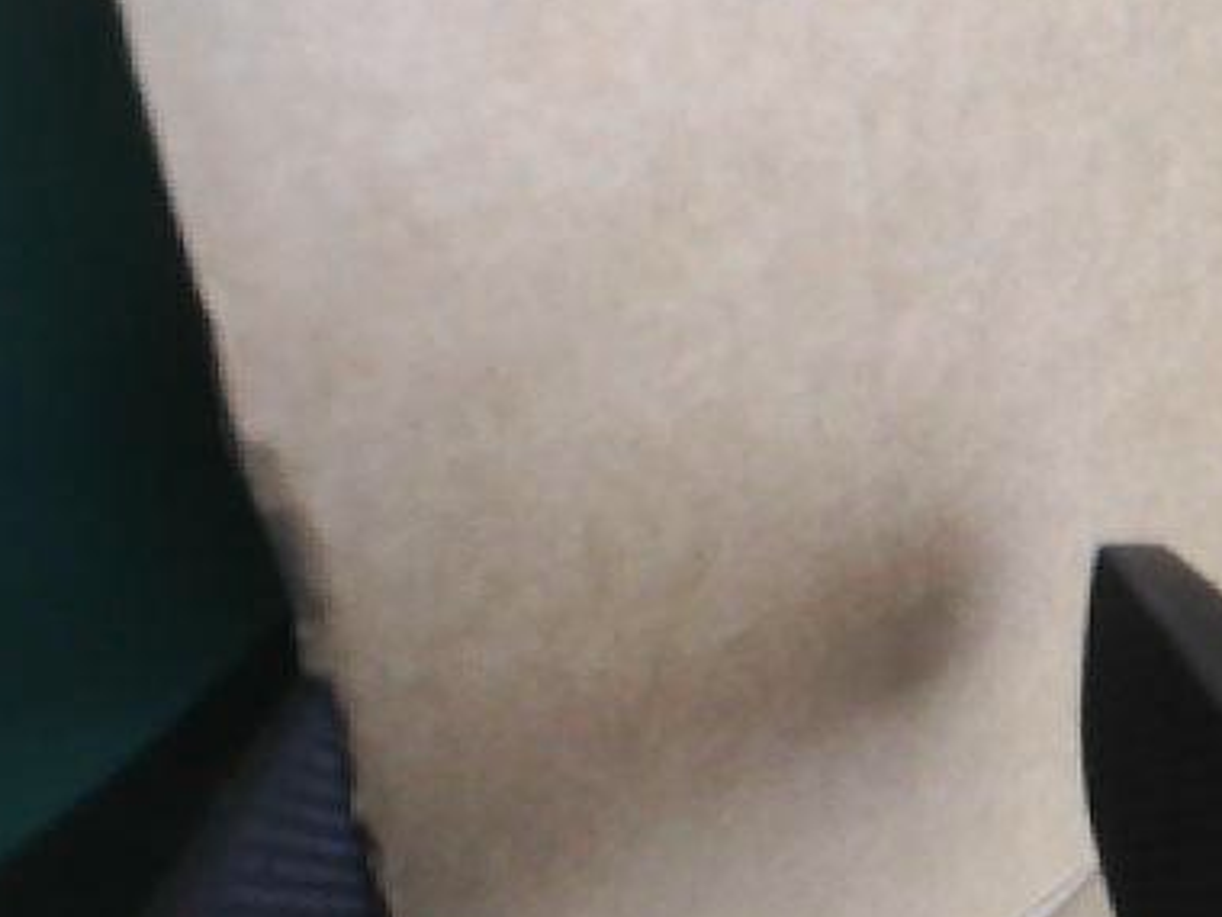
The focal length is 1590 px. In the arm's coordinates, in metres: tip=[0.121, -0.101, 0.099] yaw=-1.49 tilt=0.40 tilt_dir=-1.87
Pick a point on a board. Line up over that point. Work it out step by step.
Board: at (744, 149)
Going straight down, the gripper lands at: (728, 641)
Offset right in the picture: about 0.005 m
Offset up in the picture: about 0.039 m
Picture right, in the arm's axes = (cos(yaw), sin(yaw)) = (cos(-1.49), sin(-1.49)) = (0.081, -0.997)
Picture up, in the arm's axes = (-sin(yaw), cos(yaw)) = (0.997, 0.081)
Move = offset right * picture right + offset up * picture up = 0.005 * (0.081, -0.997) + 0.039 * (0.997, 0.081) = (0.039, -0.002) m
Target = tip + move = (0.121, -0.101) + (0.039, -0.002) = (0.160, -0.103) m
Distance to move = sqrt(0.039^2 + (-0.002)^2) = 0.039 m
Lined up already (within 0.02 m)? 0.039 >= 0.02, so no
